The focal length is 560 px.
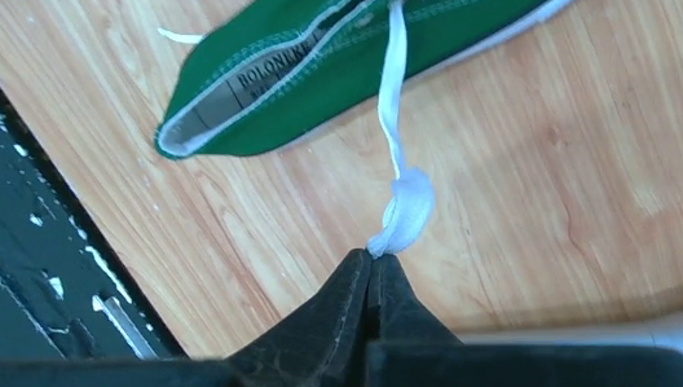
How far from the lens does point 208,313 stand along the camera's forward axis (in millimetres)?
355

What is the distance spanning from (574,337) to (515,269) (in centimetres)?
5.0

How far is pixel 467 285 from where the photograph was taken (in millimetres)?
326

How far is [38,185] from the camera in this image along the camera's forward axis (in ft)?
1.123

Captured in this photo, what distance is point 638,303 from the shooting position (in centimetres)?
31.5

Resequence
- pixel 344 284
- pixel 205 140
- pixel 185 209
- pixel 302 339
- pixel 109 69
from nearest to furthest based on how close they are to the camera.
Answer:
pixel 302 339 < pixel 344 284 < pixel 205 140 < pixel 109 69 < pixel 185 209

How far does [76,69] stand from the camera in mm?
317

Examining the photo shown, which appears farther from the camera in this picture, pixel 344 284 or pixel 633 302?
pixel 633 302

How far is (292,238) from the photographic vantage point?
331 mm

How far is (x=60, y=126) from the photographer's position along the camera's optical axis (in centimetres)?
32.9

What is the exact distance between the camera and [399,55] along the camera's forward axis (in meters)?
0.229

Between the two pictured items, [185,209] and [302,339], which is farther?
[185,209]

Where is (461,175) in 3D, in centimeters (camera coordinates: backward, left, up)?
(-30.7, -6.7, 1.0)

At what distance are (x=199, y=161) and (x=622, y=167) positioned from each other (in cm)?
23.7

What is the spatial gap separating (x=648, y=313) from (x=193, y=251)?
27.6cm

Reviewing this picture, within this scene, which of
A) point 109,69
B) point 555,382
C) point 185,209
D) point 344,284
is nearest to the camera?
point 555,382

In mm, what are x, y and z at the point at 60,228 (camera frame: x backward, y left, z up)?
(-349, 168, -21)

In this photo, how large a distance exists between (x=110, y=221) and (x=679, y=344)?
0.332 m

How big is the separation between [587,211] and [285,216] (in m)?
0.174

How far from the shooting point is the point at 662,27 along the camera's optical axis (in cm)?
26.8

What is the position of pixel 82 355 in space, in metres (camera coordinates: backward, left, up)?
(-0.375, 0.167, -0.105)

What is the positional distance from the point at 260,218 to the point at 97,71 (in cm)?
11.9

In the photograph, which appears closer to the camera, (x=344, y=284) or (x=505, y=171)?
(x=344, y=284)
